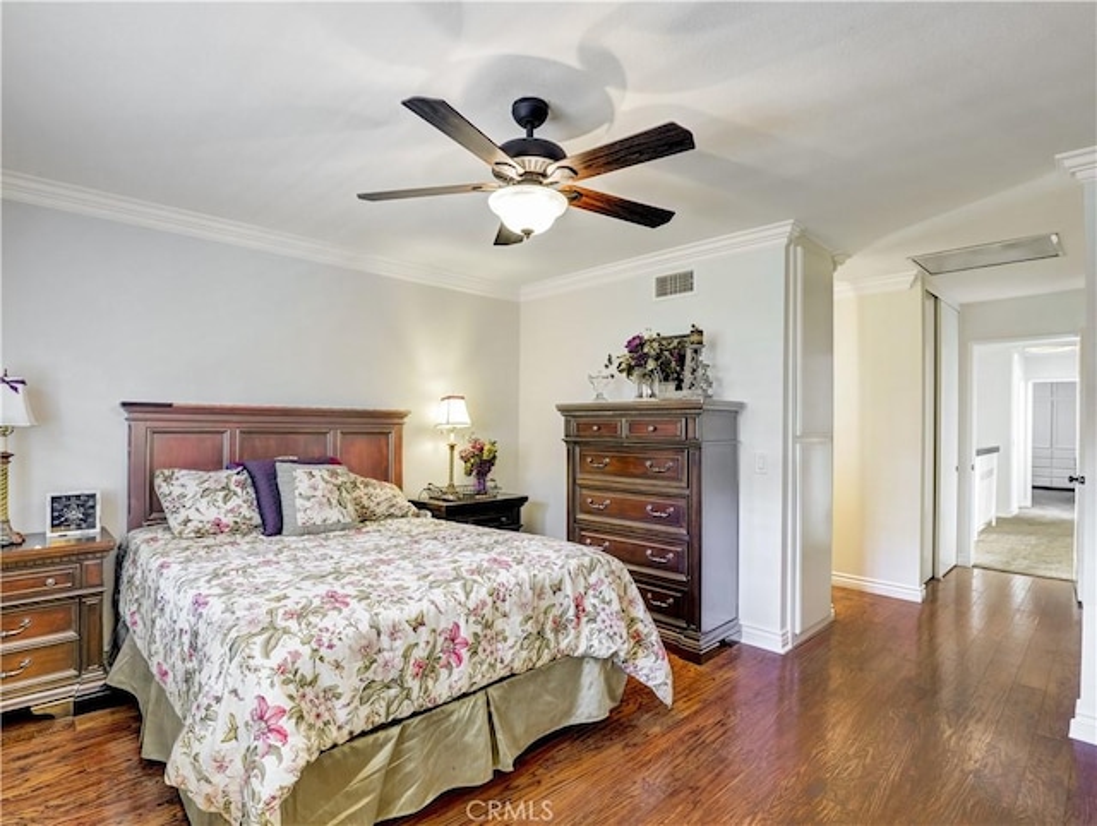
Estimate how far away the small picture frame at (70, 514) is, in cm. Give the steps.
Endpoints: (46, 514), (99, 514)
Actual span ≈ 26.0 cm
Span in the image = 99 - 46 = 53 px
Focal length ≈ 590 px
Distance = focal length × actual span / span in the image = 590 × 26.0 / 53 = 289.4 cm
